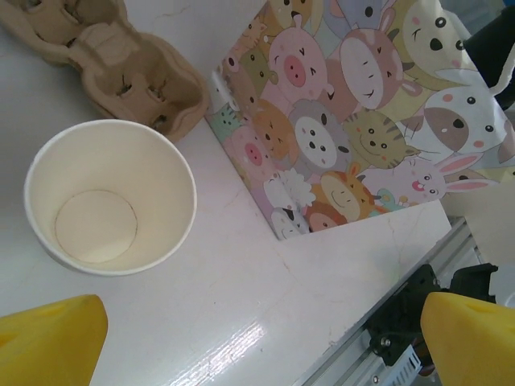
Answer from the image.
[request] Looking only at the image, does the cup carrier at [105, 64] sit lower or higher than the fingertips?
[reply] Higher
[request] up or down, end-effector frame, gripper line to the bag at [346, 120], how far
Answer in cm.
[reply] 1.7 up
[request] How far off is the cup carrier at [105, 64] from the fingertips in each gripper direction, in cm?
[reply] 14.1 left, then 5.3 up, then 23.5 forward
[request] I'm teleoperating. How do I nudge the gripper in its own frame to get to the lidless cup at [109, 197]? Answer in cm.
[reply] 12.9 left, then 4.7 down, then 16.9 forward
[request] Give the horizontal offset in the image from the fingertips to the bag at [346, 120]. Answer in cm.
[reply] 6.5 right
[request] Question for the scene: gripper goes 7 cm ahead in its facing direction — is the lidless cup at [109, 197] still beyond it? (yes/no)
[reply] Yes
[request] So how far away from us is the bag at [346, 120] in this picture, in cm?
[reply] 24.2
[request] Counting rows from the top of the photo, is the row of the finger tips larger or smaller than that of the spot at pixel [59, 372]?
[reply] Smaller
